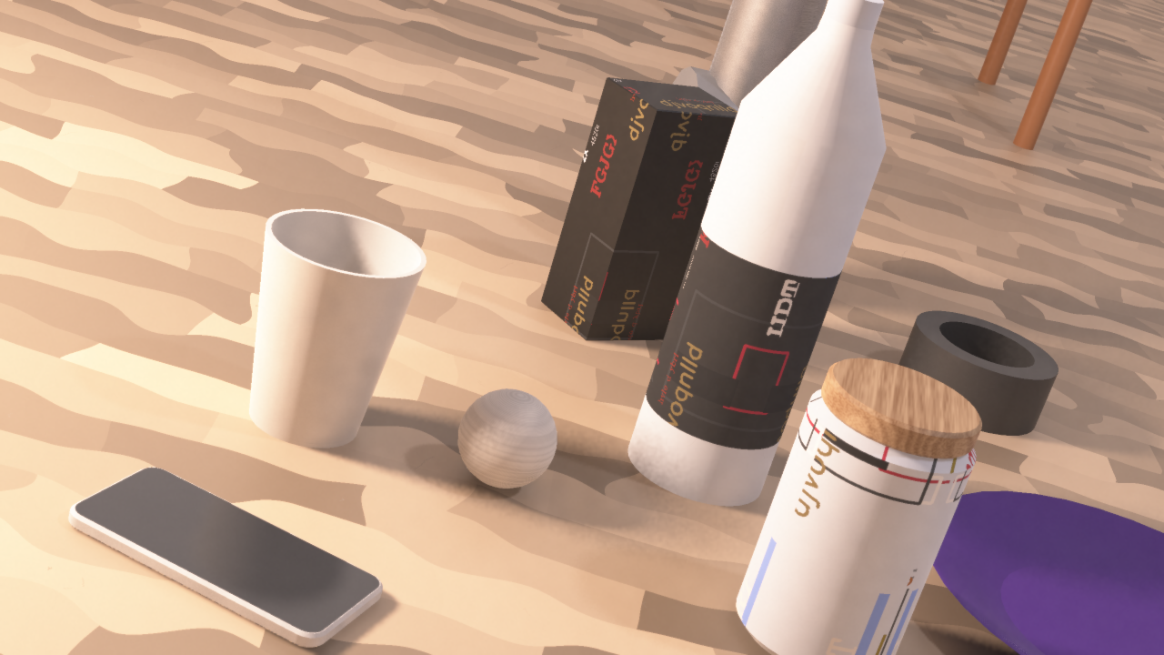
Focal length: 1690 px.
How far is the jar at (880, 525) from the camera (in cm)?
85.0
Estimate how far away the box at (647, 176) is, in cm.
120.5
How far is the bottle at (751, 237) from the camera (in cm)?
97.7
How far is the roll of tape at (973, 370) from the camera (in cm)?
125.1
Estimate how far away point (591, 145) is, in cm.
120.1
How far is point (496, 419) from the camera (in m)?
0.94
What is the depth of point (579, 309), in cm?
121.3
